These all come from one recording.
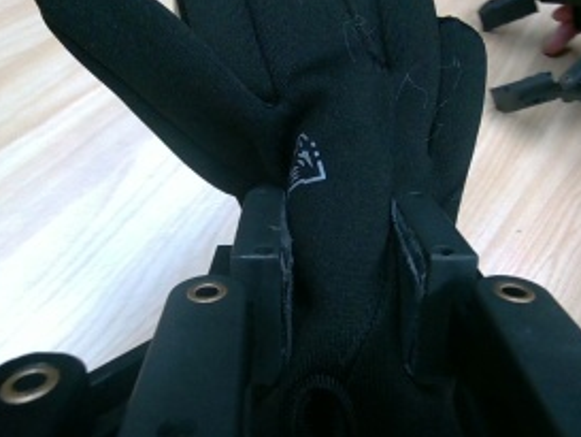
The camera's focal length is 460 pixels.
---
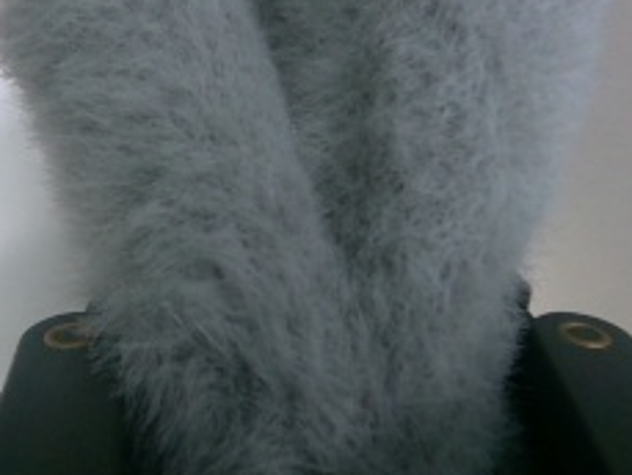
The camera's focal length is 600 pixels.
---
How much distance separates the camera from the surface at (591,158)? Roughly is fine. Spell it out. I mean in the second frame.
eight inches
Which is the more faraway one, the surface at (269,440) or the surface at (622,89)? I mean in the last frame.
the surface at (622,89)
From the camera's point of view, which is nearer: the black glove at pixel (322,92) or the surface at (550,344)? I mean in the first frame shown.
the surface at (550,344)
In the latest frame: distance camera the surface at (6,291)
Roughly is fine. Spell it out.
five inches
